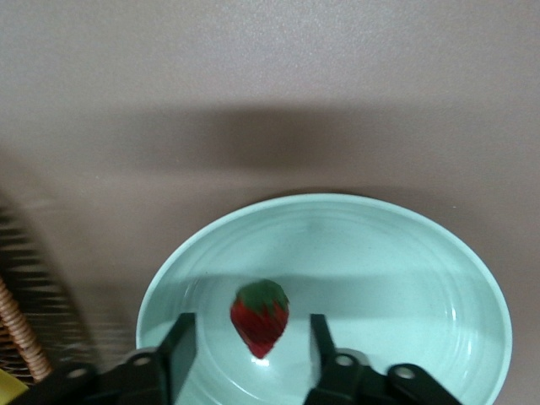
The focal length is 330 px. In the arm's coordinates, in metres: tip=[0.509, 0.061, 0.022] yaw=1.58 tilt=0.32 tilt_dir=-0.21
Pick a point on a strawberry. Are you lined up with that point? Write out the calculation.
Strawberry: pixel (259, 308)
Going straight down, the gripper lands at: (254, 312)
Offset right in the picture ≈ 0.002 m
Offset up in the picture ≈ 0.002 m
Picture right, in the arm's axes = (cos(yaw), sin(yaw)) = (cos(1.58), sin(1.58)) = (-0.009, 1.000)
Picture up, in the arm's axes = (-sin(yaw), cos(yaw)) = (-1.000, -0.009)
Move = offset right × picture right + offset up × picture up = 0.002 × (-0.009, 1.000) + 0.002 × (-1.000, -0.009) = (-0.002, 0.002) m
Goal = tip + move = (0.509, 0.061) + (-0.002, 0.002) = (0.507, 0.063) m
Length of the move = √((-0.002)² + 0.002²) = 0.003 m
Lined up (within 0.02 m)? 0.003 < 0.02, so yes
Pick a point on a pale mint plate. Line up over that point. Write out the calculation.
Pale mint plate: pixel (403, 294)
Going straight down, the gripper lands at: (254, 312)
Offset right in the picture ≈ 0.082 m
Offset up in the picture ≈ 0.004 m
Picture right, in the arm's axes = (cos(yaw), sin(yaw)) = (cos(1.58), sin(1.58)) = (-0.009, 1.000)
Picture up, in the arm's axes = (-sin(yaw), cos(yaw)) = (-1.000, -0.009)
Move = offset right × picture right + offset up × picture up = 0.082 × (-0.009, 1.000) + 0.004 × (-1.000, -0.009) = (-0.005, 0.082) m
Goal = tip + move = (0.509, 0.061) + (-0.005, 0.082) = (0.504, 0.143) m
Length of the move = √((-0.005)² + 0.082²) = 0.082 m
Already lined up (within 0.02 m)? 0.082 ≥ 0.02, so no
